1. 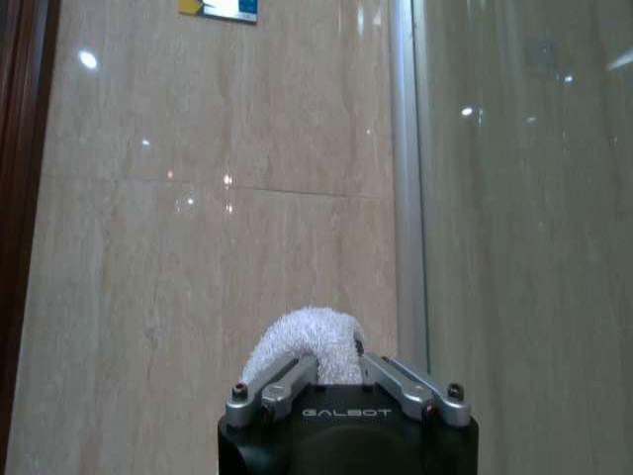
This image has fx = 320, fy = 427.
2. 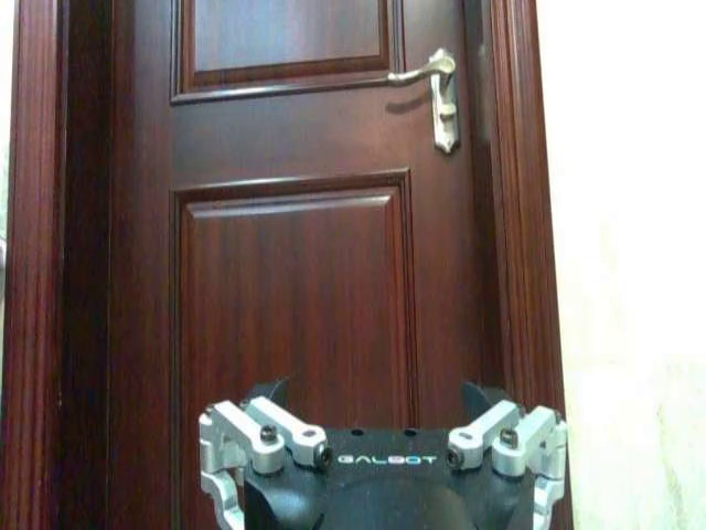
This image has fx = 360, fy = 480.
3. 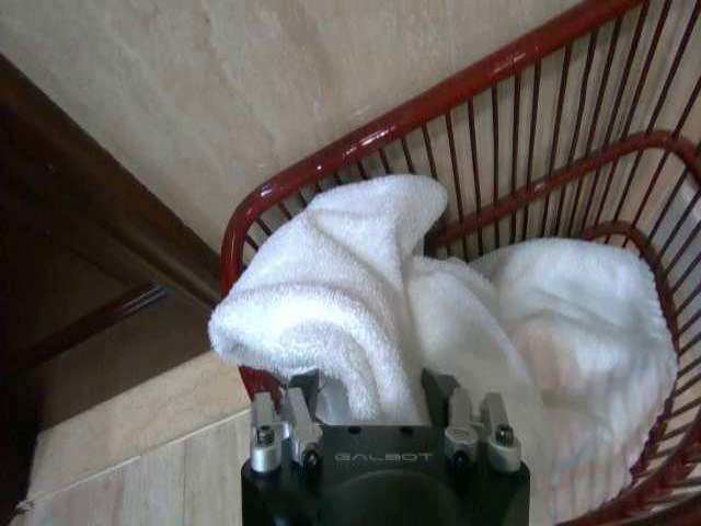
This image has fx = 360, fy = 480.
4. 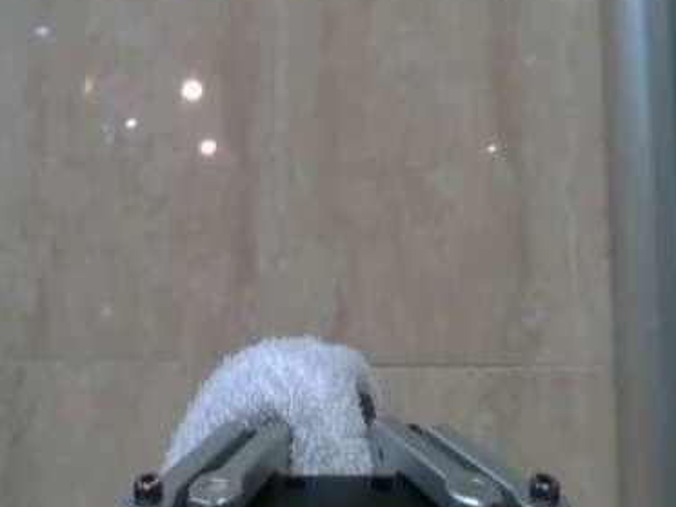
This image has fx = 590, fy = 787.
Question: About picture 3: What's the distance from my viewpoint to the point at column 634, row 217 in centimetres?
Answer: about 39.9 cm

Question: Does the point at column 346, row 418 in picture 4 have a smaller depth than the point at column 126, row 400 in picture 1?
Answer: yes

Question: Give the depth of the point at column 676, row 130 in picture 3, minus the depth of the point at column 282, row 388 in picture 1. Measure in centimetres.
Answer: 17.2 cm

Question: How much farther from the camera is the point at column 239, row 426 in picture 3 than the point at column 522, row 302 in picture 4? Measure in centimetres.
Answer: 24.9 cm

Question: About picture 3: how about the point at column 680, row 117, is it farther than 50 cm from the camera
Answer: no

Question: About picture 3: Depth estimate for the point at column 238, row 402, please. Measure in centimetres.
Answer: about 70.2 cm

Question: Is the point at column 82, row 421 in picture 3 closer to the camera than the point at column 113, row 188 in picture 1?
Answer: no

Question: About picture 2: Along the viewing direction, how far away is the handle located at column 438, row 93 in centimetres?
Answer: about 65.1 cm

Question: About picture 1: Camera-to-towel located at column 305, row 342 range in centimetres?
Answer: about 16.9 cm

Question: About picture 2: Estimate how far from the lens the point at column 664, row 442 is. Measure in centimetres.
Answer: about 49.7 cm

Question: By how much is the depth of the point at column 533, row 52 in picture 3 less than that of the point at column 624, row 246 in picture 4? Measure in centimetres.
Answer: 20.8 cm

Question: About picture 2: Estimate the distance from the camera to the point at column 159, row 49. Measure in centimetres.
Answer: about 70.0 cm

